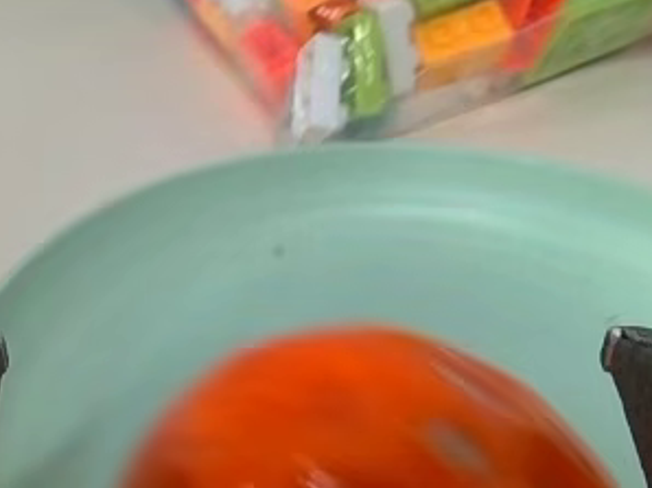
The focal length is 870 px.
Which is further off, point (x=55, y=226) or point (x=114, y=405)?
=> point (x=55, y=226)
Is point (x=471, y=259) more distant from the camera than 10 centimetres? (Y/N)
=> Y
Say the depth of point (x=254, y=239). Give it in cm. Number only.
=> 23.1
